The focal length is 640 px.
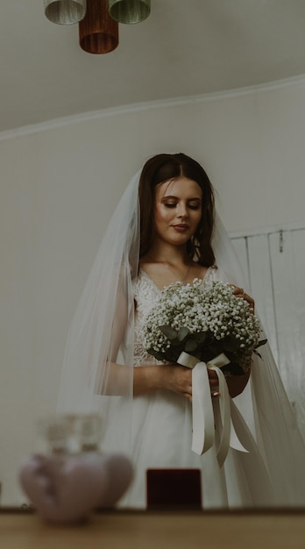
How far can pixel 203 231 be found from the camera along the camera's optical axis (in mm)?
1745

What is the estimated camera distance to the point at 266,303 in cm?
245

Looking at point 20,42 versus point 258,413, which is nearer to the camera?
point 258,413

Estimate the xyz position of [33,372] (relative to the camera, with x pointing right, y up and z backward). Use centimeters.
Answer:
(-49, -40, -262)

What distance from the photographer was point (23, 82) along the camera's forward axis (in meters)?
2.62

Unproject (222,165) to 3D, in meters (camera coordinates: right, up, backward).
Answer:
(0.29, 0.45, -2.64)

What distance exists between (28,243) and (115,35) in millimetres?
1199

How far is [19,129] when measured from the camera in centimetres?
294

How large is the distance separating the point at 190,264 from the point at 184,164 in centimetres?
27

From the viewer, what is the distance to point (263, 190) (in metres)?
2.57

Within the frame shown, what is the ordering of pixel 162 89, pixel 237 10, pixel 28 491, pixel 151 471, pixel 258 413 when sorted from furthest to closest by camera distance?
pixel 162 89 > pixel 237 10 > pixel 258 413 > pixel 151 471 > pixel 28 491

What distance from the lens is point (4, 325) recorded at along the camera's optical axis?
270cm

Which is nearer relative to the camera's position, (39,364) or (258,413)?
(258,413)

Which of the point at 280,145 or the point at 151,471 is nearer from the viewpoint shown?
the point at 151,471

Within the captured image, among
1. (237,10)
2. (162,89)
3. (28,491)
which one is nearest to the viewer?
(28,491)

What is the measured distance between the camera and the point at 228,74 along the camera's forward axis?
261 centimetres

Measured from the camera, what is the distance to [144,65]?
2.57 m

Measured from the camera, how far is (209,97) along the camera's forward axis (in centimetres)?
273

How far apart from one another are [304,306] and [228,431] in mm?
1191

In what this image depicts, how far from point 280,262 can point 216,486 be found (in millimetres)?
1304

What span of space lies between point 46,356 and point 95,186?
76cm

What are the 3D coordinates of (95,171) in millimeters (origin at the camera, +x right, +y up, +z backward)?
(-249, 453, -2809)

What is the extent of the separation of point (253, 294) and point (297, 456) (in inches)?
35.6
